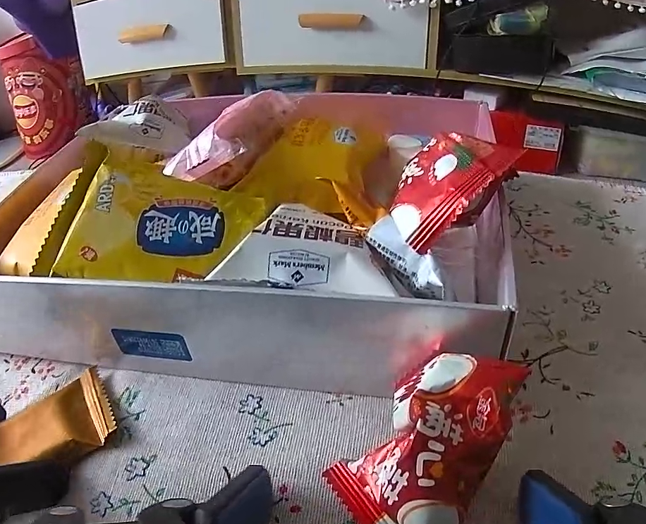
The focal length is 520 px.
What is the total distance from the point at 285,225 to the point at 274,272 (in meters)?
0.019

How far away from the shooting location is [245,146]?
232 mm

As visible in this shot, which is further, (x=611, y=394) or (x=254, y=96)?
(x=254, y=96)

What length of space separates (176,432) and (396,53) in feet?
2.951

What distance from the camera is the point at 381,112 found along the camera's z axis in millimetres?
312

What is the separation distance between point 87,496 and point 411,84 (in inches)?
38.17

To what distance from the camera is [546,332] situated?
204 millimetres

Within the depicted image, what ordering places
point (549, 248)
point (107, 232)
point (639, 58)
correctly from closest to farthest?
point (107, 232) → point (549, 248) → point (639, 58)

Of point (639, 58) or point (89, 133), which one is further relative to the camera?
point (639, 58)

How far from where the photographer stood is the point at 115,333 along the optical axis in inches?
7.30

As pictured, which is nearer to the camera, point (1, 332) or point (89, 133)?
point (1, 332)

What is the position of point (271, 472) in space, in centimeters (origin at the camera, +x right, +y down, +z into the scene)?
(-1.8, 6.7, 15.9)

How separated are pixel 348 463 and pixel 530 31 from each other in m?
0.888

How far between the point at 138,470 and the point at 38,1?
1.278 m

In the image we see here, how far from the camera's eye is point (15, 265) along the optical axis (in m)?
0.214

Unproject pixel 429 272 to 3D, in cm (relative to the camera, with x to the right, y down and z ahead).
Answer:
(3.4, 0.3, 16.5)

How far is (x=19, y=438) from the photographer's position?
6.56 inches

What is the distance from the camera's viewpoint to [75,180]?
0.773 feet

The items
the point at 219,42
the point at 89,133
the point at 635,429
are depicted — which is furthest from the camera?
the point at 219,42

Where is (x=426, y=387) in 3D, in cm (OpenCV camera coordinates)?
(2.9, 3.5, 14.3)

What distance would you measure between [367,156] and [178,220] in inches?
4.37

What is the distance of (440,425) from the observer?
5.06 inches

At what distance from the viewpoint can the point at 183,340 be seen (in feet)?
0.594
